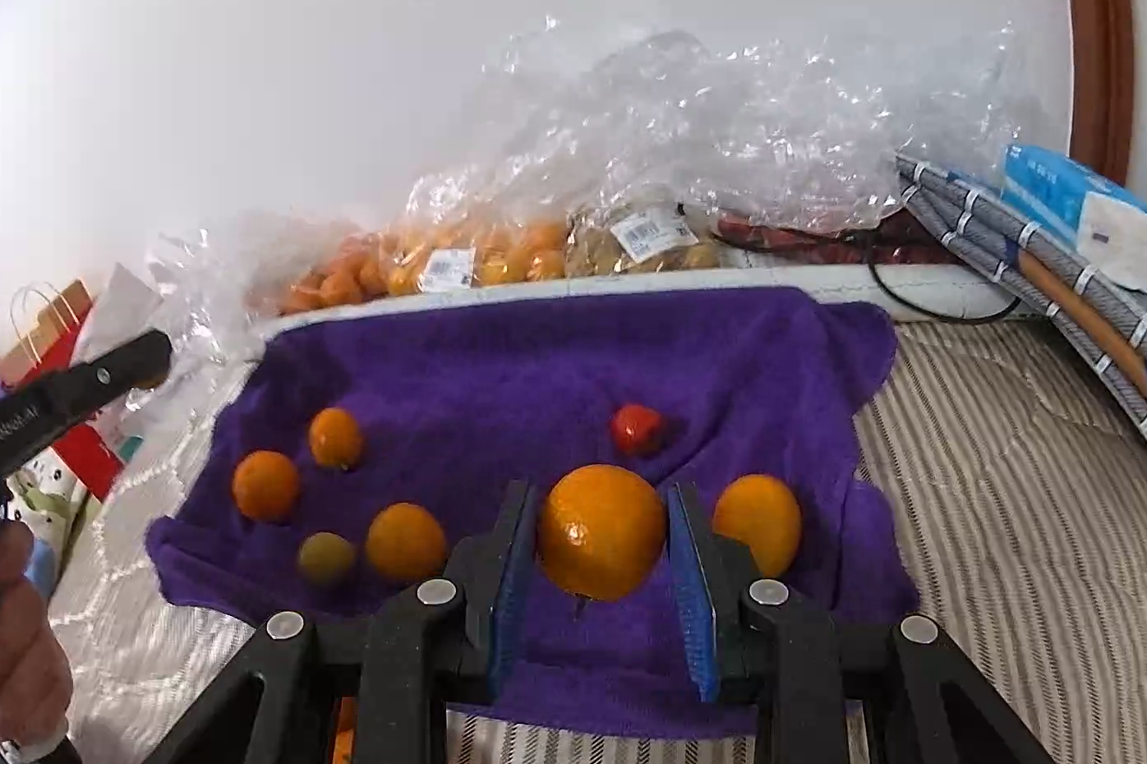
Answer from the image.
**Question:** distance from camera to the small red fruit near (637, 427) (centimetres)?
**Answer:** 21.7 centimetres

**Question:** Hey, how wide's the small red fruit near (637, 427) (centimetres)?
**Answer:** 2.2 centimetres

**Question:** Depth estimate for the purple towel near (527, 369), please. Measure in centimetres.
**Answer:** 29.3 centimetres

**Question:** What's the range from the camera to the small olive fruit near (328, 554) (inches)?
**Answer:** 7.4 inches

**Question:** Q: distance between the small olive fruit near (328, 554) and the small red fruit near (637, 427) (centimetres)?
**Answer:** 14.9 centimetres

